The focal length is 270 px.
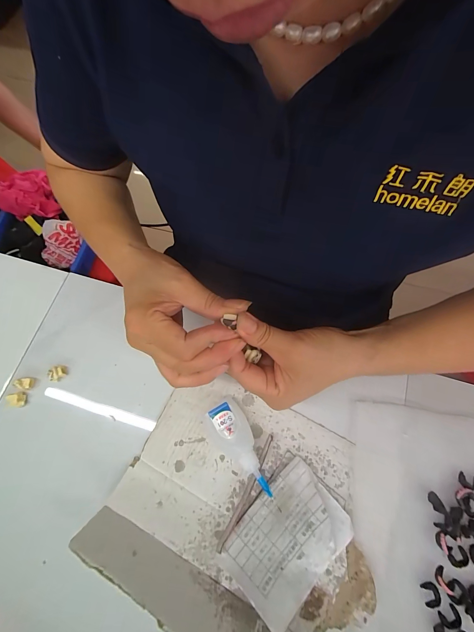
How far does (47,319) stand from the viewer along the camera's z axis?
31.4 cm

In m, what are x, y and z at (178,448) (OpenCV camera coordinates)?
(-0.057, 0.129, 0.266)

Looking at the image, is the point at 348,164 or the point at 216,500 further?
the point at 216,500

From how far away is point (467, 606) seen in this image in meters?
0.221

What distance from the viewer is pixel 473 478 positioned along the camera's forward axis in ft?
0.819

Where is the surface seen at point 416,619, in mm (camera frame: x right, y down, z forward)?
(144, 243, 220)

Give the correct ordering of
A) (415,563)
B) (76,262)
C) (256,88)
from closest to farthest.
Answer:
(256,88), (415,563), (76,262)

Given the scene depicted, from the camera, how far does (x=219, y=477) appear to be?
0.848 ft

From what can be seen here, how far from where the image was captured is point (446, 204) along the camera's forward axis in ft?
0.554

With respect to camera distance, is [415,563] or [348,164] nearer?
[348,164]

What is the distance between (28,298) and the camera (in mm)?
320

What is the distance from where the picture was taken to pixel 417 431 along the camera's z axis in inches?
10.34

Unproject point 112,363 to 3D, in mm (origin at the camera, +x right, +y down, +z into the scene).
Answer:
(-135, 52, 298)

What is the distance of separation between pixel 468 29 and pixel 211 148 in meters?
0.148

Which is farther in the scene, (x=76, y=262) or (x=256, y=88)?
(x=76, y=262)

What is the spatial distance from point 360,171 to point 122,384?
28.4cm

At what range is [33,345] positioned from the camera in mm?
303

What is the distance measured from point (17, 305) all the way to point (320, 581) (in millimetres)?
406

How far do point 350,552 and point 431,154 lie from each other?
30.3 centimetres

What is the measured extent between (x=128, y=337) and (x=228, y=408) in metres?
0.114

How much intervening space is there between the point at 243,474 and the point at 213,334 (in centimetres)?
15.0

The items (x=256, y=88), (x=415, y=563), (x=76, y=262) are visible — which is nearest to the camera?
(x=256, y=88)

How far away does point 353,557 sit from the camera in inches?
9.18
